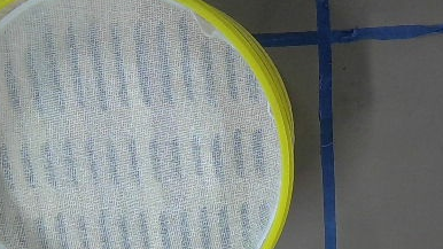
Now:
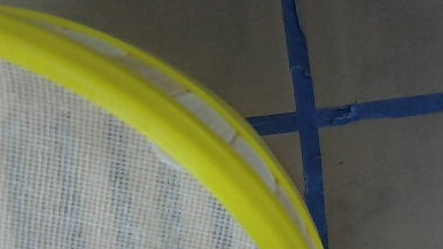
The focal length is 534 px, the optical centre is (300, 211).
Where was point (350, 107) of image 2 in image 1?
[353, 30]
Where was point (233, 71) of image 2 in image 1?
[278, 0]
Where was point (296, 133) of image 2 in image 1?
[316, 46]
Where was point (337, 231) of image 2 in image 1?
[339, 117]
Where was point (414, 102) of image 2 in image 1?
[396, 30]
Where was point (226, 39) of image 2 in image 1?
out of view
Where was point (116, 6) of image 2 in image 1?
out of view
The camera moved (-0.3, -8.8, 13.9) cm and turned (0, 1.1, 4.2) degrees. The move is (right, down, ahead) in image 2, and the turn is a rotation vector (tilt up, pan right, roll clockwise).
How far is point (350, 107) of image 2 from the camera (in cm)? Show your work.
Same point in image 1: (353, 30)
Lens distortion: small
With the camera's turn undone = (353, 30) rotated by (0, -1.1, -4.2) degrees = (329, 27)
Disparity in y = 27 - 107 = -80 px
Pixels from centre = 27 - 211 = -184 px
Depth = (focal length * move down - pixels from centre * move ahead) / disparity = (534 * (-8.8) - (-184) * 13.9) / (-80) = (-4699.2 - (-2557.6)) / (-80) = -2141.6 / (-80) = 26.8 cm
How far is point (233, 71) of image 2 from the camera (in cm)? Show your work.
Same point in image 1: (278, 0)
Lens distortion: small
With the camera's turn undone = (278, 0) rotated by (0, -1.1, -4.2) degrees = (252, 2)
Disparity in y = 2 - 71 = -69 px
Pixels from centre = 2 - 211 = -209 px
Depth = (focal length * move down - pixels from centre * move ahead) / disparity = (534 * (-8.8) - (-209) * 13.9) / (-69) = (-4699.2 - (-2905.1)) / (-69) = -1794.1 / (-69) = 26.0 cm
